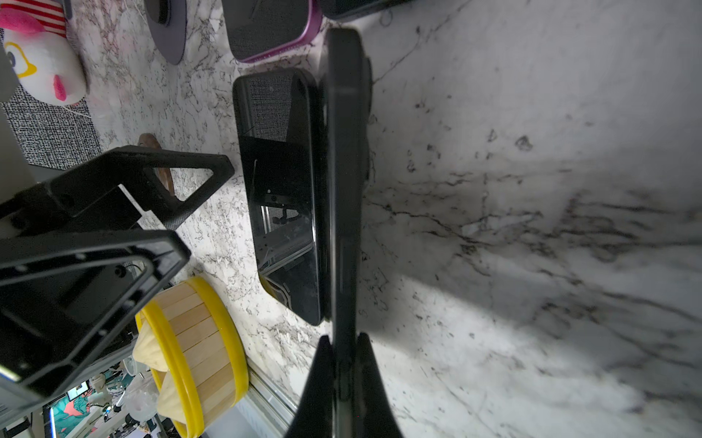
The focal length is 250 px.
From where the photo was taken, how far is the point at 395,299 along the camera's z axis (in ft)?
0.412

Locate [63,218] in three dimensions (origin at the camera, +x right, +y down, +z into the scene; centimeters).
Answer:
(-15.5, 0.4, 13.7)

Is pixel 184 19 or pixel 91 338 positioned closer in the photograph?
pixel 91 338

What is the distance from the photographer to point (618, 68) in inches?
2.43

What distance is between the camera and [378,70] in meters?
0.101

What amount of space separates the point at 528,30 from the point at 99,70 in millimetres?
550

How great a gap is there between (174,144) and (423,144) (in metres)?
0.270

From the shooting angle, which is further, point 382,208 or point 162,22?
point 162,22

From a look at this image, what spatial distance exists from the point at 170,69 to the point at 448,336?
11.34 inches

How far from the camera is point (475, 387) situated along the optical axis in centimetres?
11.0

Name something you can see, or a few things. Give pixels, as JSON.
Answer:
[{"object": "held phone", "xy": [344, 171]}]

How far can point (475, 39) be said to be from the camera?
0.078m

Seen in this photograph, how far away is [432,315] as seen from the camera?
4.48 inches

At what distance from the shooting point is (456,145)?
0.089m

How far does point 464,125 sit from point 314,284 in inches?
4.51

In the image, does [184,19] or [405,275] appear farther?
[184,19]

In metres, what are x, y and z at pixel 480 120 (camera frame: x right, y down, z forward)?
(0.047, -0.029, 0.083)

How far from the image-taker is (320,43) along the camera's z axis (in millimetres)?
115
